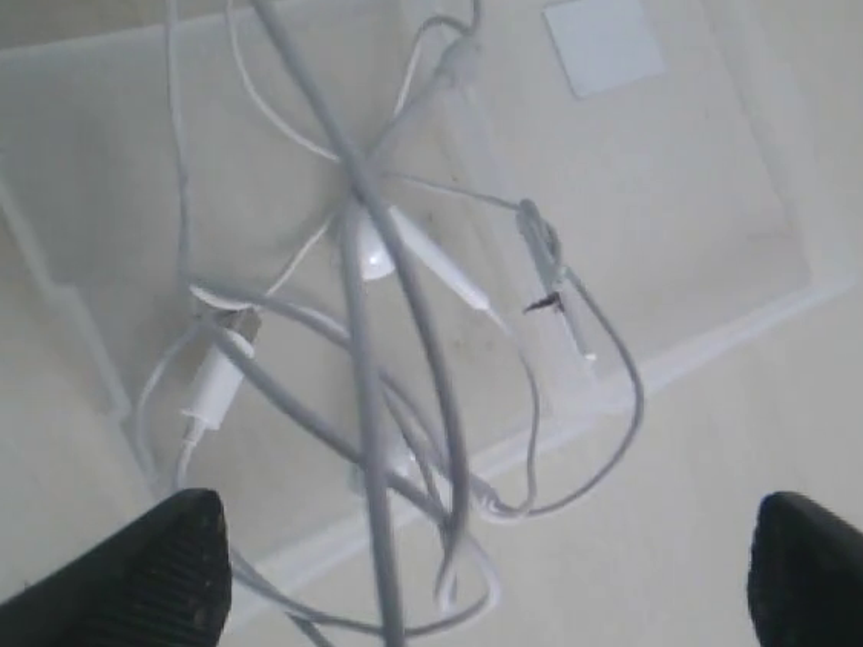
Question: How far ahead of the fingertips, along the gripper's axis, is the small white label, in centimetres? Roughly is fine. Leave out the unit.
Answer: 12

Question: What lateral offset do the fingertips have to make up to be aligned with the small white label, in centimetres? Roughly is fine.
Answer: right by 3

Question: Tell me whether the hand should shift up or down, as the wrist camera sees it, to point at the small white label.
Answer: up

